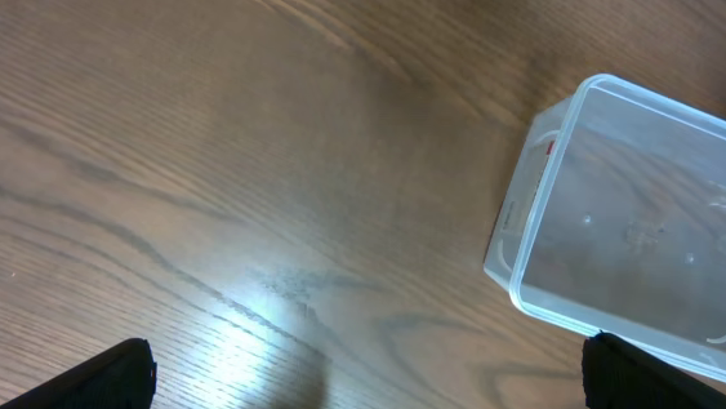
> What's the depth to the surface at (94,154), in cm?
36.8 centimetres
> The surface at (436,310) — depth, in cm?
39.1 centimetres
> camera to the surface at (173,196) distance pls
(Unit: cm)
37.3 centimetres
